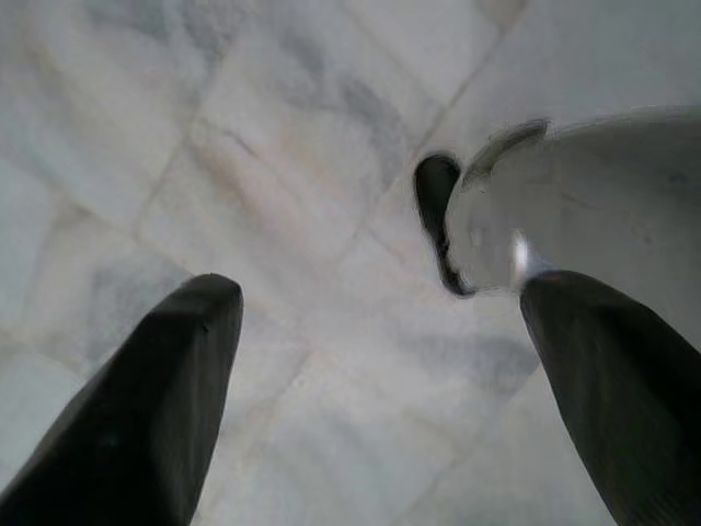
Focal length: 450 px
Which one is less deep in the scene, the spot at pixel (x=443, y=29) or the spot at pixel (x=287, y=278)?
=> the spot at pixel (x=443, y=29)
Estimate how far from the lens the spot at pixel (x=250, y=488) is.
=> 725 mm
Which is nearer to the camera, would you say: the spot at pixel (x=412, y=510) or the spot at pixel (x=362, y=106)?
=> the spot at pixel (x=362, y=106)
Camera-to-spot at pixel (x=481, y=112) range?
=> 573 mm
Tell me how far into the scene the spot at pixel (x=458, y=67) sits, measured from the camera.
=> 564 mm
